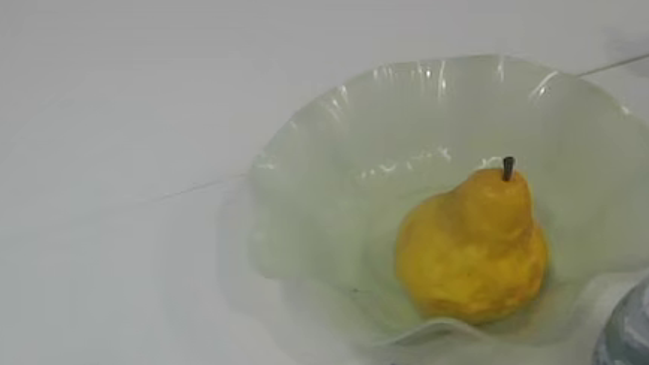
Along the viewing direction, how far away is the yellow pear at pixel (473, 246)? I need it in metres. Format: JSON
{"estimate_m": 0.349}

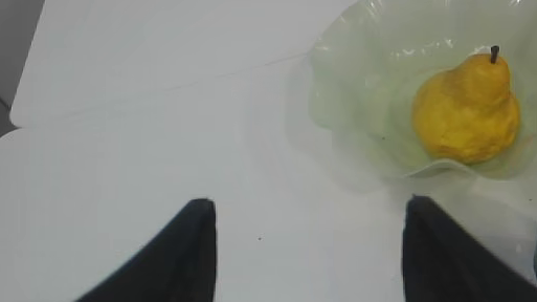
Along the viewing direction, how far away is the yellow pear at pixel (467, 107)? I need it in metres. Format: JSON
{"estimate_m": 0.346}

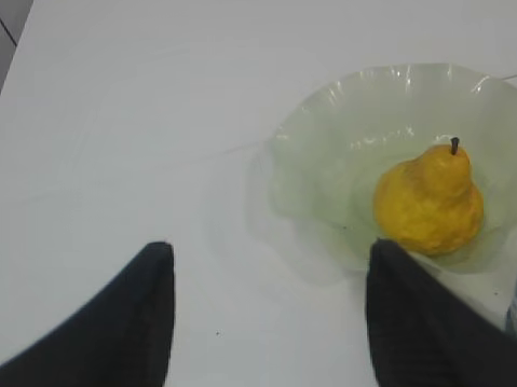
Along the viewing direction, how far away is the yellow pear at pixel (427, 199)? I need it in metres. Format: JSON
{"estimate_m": 0.353}

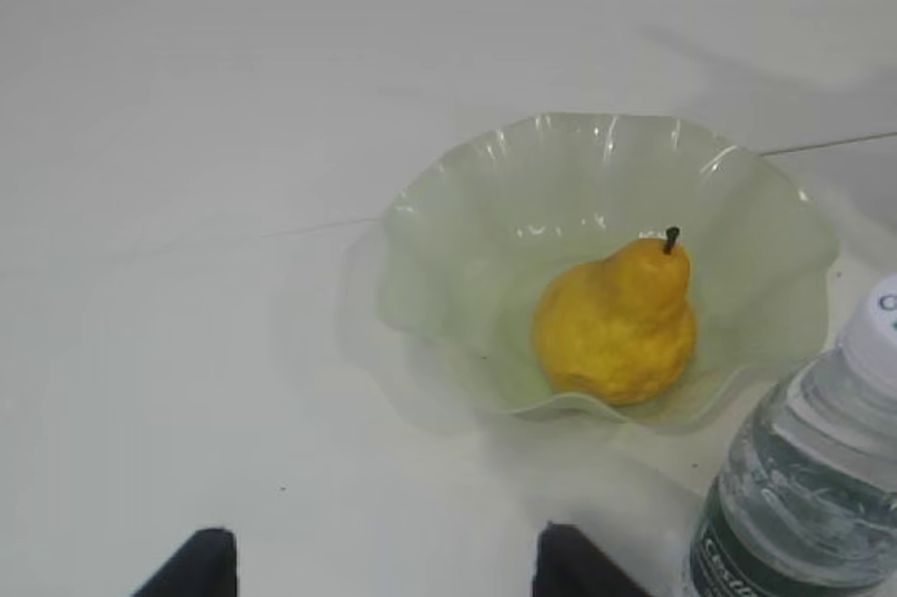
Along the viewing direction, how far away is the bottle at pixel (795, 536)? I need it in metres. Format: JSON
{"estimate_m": 0.244}

